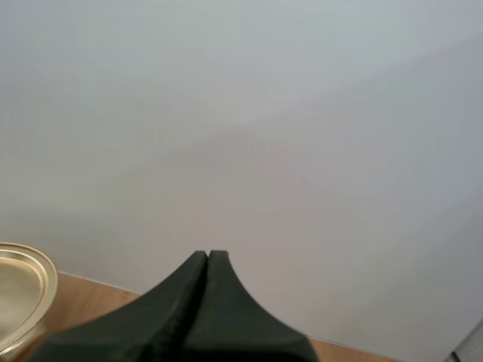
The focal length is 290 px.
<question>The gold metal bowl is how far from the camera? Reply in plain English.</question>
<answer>I'd say 35.1 centimeters.</answer>
